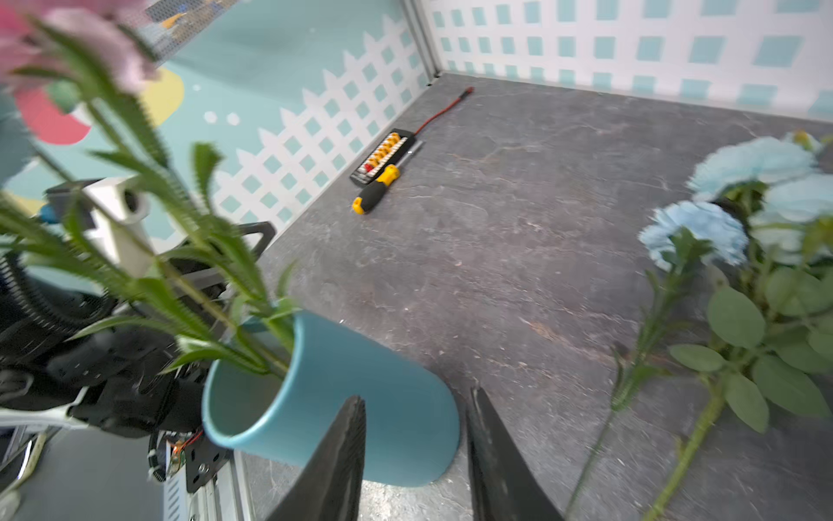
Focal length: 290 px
Taking x to grow rightward, would the offset dx = x_object - x_centre for the blue vase be positive or negative? Answer in JSON.
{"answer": "negative"}
Could a small rightward step, from the camera's view, help line the gripper up with the blue vase? Answer in JSON.
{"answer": "no"}
